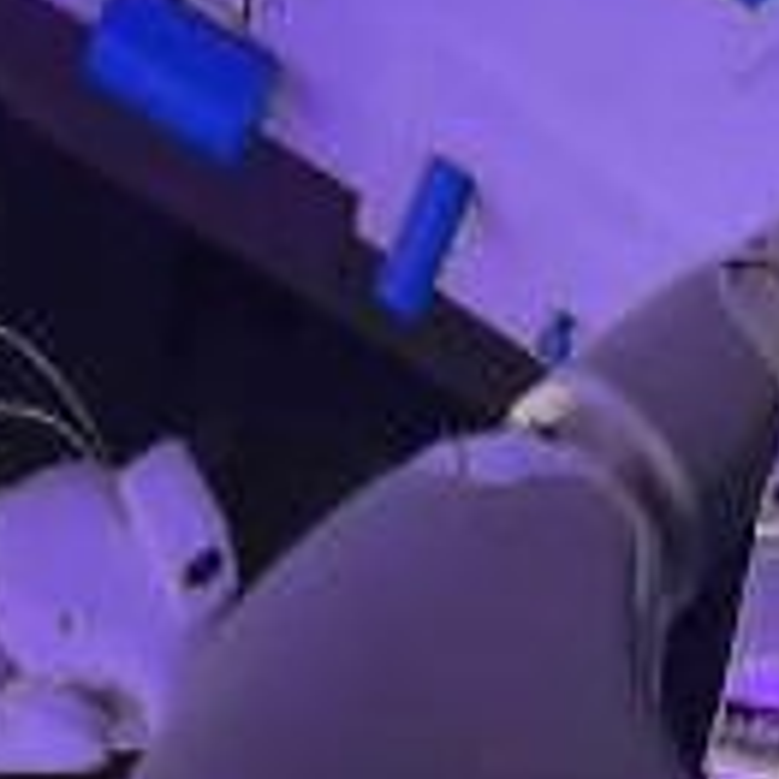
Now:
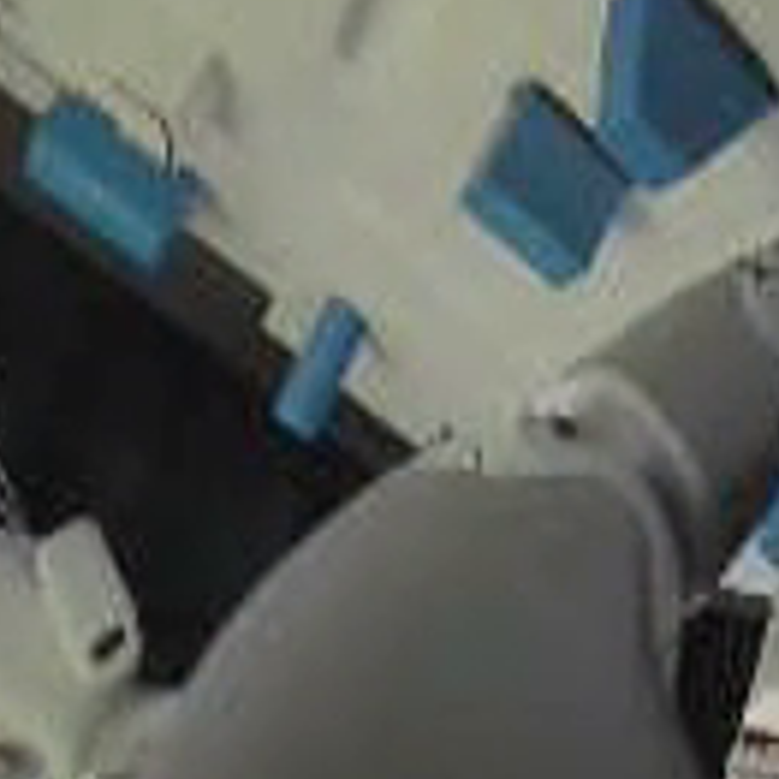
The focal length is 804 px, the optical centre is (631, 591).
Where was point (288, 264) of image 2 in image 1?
[382, 129]
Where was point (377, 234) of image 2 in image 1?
[490, 59]
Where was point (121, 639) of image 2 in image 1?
[216, 561]
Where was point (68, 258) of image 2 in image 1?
[146, 207]
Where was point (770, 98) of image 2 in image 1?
out of view
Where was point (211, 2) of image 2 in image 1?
out of view
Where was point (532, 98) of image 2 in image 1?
out of view
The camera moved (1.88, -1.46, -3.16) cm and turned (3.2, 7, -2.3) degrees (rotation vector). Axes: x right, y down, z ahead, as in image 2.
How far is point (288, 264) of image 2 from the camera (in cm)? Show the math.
Same point in image 1: (382, 129)
Lens distortion: too large to triangulate
Depth by eye: about 26.8 cm
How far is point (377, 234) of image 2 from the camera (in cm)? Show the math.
Same point in image 1: (490, 59)
Lens distortion: too large to triangulate
Depth by eye: about 20.4 cm
